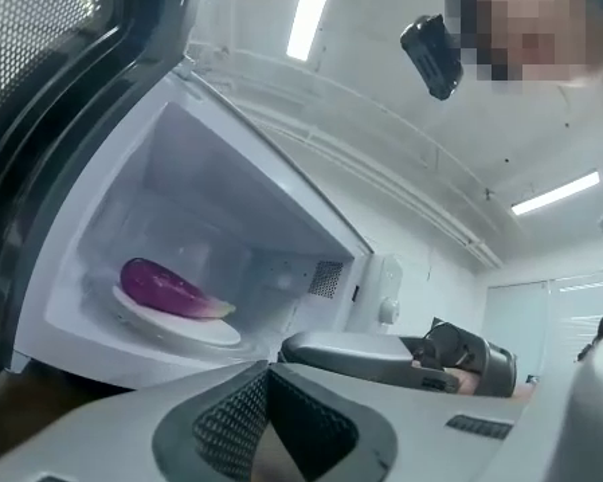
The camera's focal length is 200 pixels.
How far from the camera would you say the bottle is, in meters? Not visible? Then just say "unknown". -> unknown
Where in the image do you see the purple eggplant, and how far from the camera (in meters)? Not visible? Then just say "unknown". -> (172, 292), 0.18m
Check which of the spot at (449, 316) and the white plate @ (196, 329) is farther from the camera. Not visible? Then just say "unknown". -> the spot at (449, 316)
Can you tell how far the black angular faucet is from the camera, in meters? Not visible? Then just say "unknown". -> unknown
